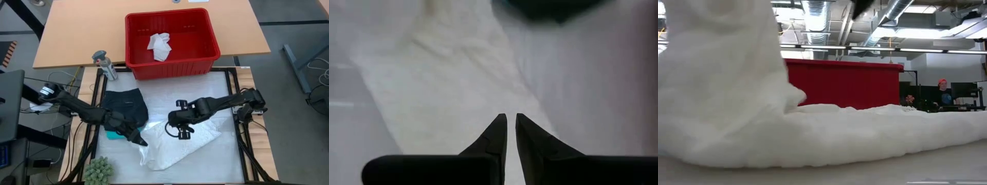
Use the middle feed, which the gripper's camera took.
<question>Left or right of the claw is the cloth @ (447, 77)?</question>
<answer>left</answer>
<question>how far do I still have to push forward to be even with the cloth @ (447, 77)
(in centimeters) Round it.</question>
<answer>19</answer>
